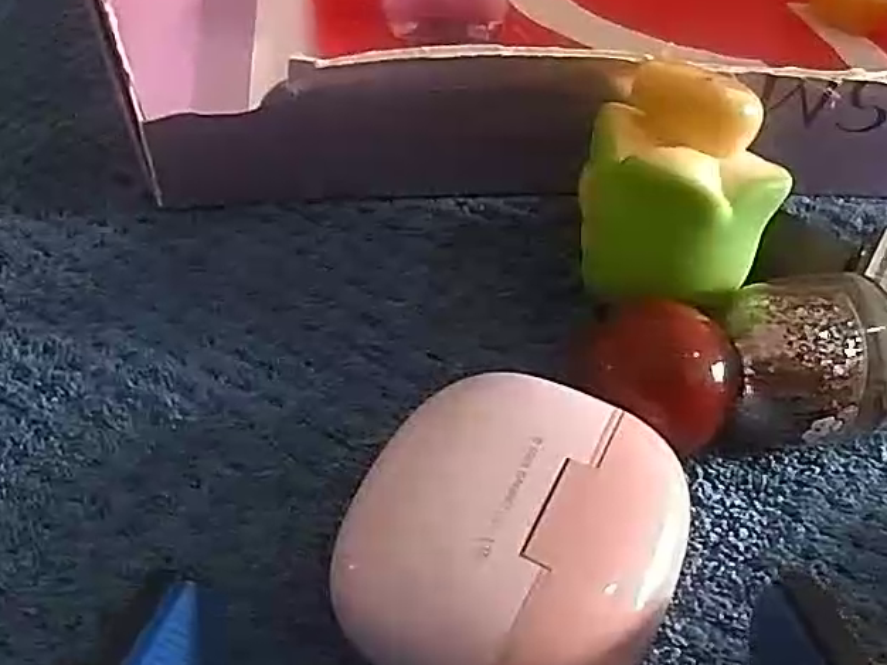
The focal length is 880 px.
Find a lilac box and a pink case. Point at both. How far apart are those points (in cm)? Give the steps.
Lilac box: pixel (345, 119), depth ~ 16.3 cm
Pink case: pixel (510, 549), depth ~ 11.0 cm
Gap in the image plane ~ 7.6 cm
Depth gap = 16.3 - 11.0 = 5.3 cm
Distance = sqrt(gap in the image plane**2 + depth gap**2) = sqrt(7.6**2 + 5.3**2) = 9.3 cm
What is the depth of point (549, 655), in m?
0.105
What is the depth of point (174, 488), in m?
0.136
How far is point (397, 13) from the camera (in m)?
0.233
